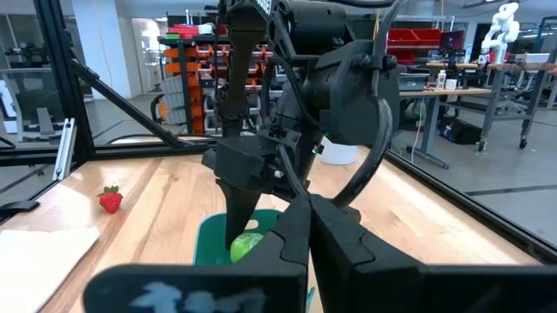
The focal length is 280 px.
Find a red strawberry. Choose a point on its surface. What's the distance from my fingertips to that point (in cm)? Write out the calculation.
Where the fingertips would meet: pixel (307, 205), depth ≈ 10.9 cm
Red strawberry: pixel (109, 198), depth ≈ 46.0 cm
Forward = object depth - fingertip depth = 46.0 - 10.9 = 35.1 cm
Right of the fingertips ≈ -29.3 cm
Down from the fingertips ≈ 4.9 cm
Distance = √(forward² + right² + down²) = √(35.1² + (-29.3)² + 4.9²) = 46.0 cm
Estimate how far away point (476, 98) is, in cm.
347.8
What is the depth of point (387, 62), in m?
0.220
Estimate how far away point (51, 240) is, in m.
0.374
